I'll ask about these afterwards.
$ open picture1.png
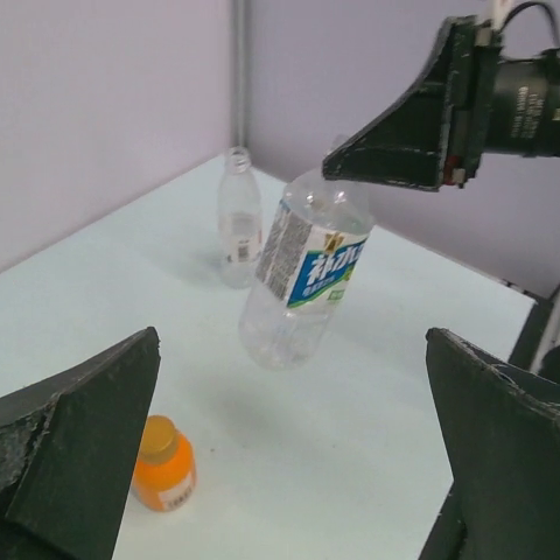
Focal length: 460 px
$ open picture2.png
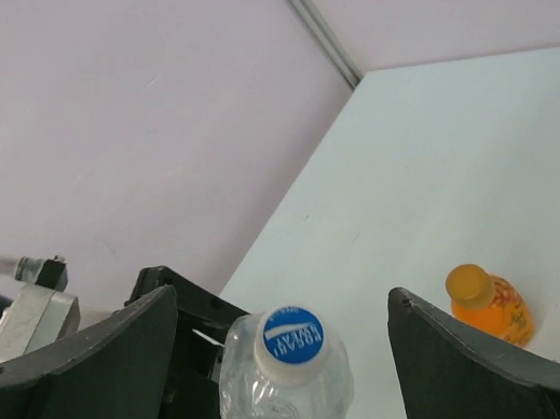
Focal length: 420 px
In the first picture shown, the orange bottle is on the left.
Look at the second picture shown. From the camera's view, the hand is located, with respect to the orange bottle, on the left.
